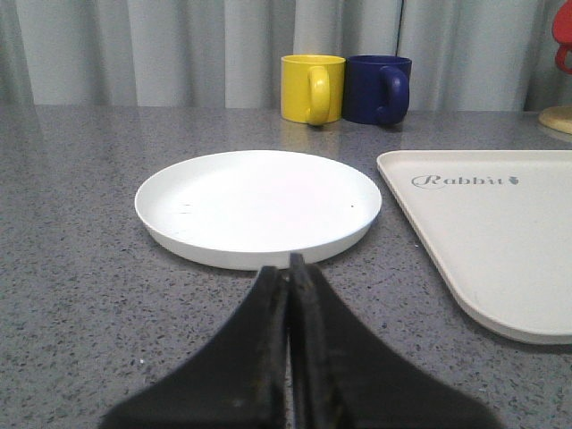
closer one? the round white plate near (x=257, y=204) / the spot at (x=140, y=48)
round white plate near (x=257, y=204)
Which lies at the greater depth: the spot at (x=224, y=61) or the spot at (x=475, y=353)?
spot at (x=224, y=61)
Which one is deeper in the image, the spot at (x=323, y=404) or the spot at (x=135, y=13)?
spot at (x=135, y=13)
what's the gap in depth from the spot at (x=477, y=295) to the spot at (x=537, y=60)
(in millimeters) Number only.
404
